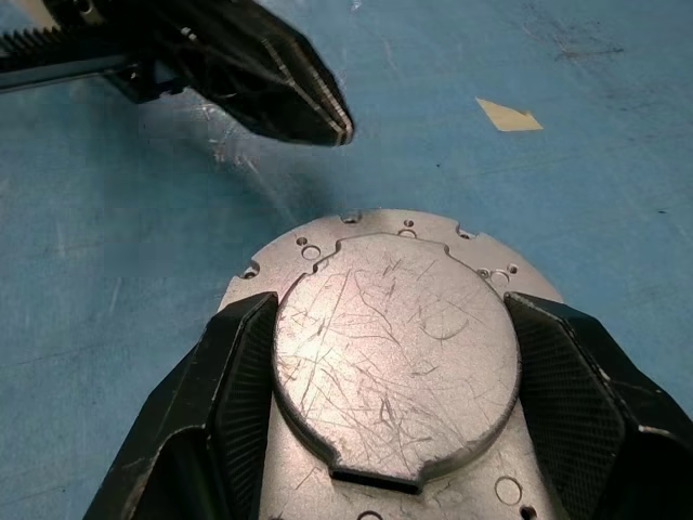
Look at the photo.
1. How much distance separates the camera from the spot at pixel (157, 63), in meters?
0.133 m
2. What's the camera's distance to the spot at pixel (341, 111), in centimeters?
11.3 cm
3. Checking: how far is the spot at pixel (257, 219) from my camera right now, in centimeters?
16.9 cm
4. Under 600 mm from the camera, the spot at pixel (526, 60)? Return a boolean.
true
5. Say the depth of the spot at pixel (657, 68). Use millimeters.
256 mm
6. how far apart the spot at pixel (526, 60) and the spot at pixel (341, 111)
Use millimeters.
196 mm
